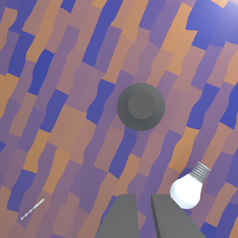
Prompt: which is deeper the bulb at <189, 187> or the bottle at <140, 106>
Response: the bulb

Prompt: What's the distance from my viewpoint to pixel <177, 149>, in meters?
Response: 0.380 meters

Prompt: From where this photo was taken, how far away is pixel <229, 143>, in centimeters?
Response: 37.3 centimeters

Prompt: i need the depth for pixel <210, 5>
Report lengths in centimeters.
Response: 37.2 centimeters

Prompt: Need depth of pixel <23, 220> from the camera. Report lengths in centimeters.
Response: 40.3 centimeters

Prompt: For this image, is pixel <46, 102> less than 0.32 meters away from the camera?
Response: no

